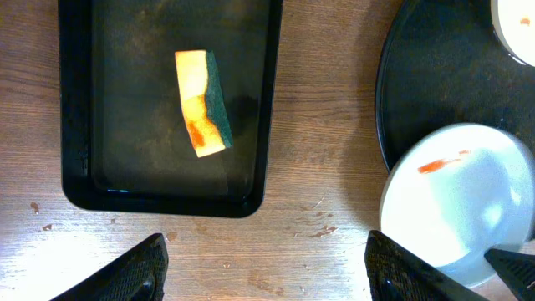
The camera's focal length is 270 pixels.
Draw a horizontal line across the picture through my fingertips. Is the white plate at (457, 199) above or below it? Above
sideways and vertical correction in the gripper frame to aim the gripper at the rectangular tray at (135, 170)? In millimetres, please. Left by 142 millimetres; down by 74 millimetres
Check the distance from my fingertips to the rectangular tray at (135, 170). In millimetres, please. Approx. 240 millimetres
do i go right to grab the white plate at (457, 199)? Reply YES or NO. YES
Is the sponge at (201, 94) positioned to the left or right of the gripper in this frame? Left
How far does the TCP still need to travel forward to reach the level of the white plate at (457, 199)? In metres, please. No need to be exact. Approx. 0.19 metres
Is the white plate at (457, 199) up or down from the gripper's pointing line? Down
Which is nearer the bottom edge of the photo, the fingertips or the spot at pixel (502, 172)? The fingertips
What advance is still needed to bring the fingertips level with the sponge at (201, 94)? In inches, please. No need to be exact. Approx. 7 inches
